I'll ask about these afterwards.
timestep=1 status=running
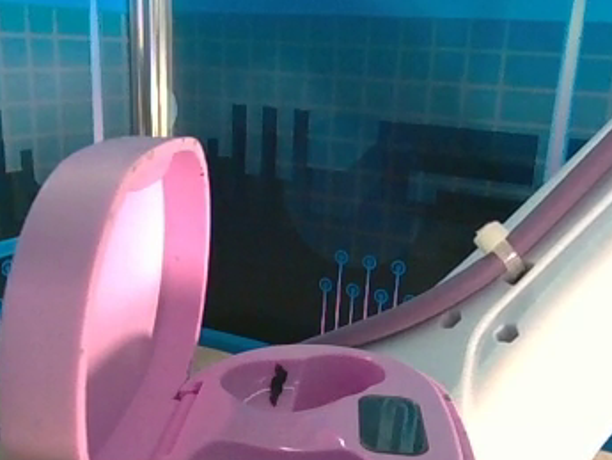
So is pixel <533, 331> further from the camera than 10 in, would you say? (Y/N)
N

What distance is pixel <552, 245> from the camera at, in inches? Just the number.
7.5

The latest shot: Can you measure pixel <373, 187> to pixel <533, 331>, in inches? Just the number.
25.1

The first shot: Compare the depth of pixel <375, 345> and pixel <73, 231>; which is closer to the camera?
pixel <73, 231>

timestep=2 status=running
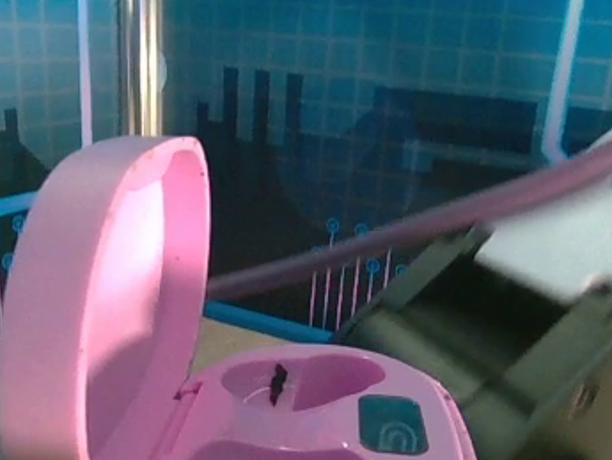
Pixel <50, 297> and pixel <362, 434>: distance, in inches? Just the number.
1.7

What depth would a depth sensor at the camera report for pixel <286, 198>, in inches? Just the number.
33.6

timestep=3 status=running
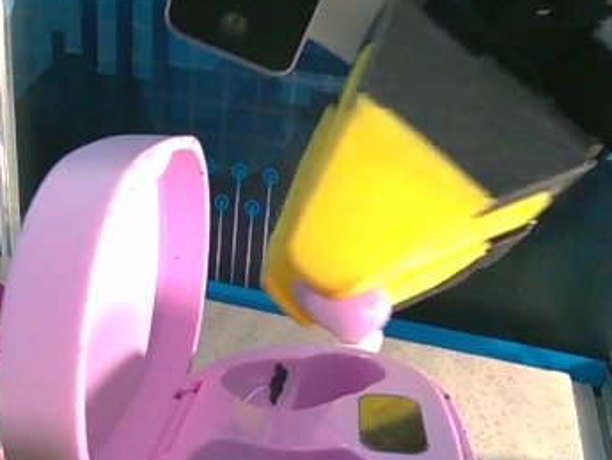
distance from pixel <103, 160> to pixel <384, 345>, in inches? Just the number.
24.8

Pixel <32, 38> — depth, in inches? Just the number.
31.3

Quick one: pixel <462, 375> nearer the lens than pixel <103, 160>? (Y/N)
N

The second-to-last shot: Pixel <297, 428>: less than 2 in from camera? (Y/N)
N

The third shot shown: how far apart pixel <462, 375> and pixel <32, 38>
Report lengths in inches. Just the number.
23.6

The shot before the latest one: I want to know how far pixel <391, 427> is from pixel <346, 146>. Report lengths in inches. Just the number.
28.6

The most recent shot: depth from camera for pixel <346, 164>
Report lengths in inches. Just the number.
5.5

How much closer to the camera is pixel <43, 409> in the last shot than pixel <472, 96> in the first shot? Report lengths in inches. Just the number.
26.6

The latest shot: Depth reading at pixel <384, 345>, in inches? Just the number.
26.9

